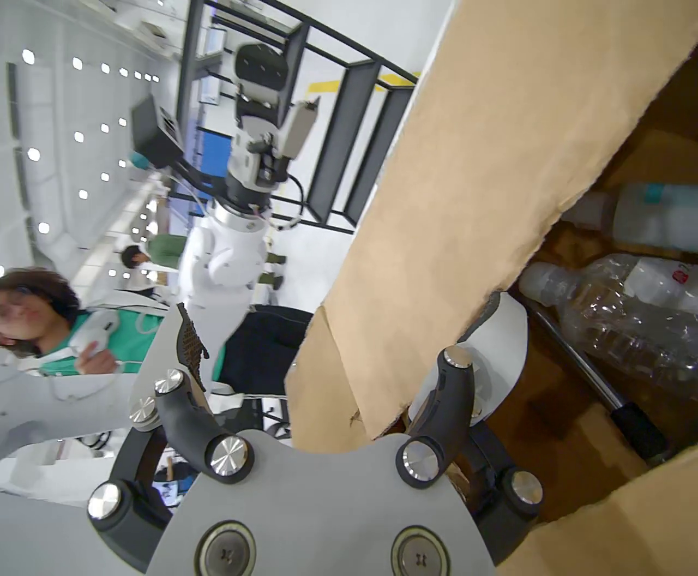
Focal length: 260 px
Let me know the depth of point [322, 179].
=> approx. 141.3 cm
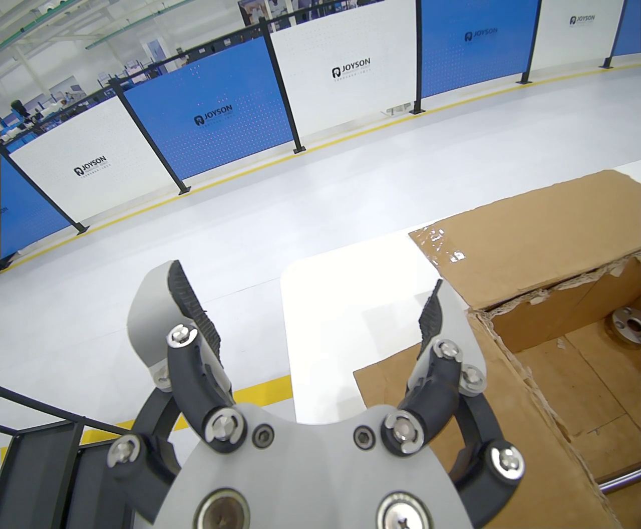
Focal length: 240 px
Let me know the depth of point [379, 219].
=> approx. 162.3 cm
